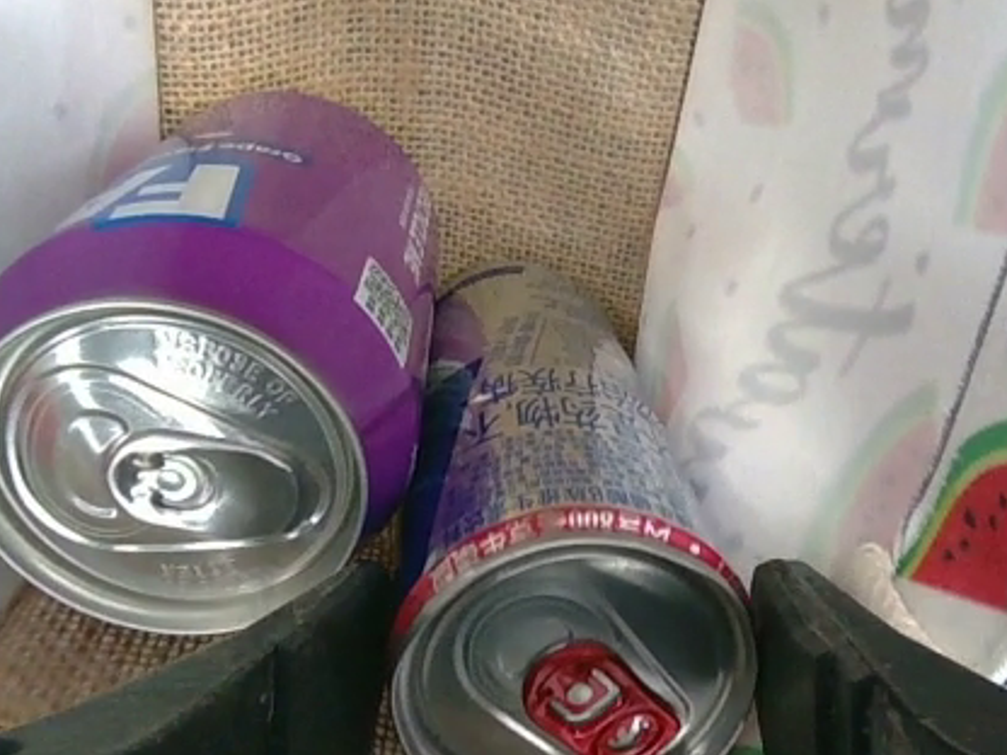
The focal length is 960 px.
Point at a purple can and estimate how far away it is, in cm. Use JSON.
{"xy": [190, 412], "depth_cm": 12.4}
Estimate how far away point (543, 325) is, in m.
0.186
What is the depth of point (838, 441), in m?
0.140
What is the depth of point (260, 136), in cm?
16.7
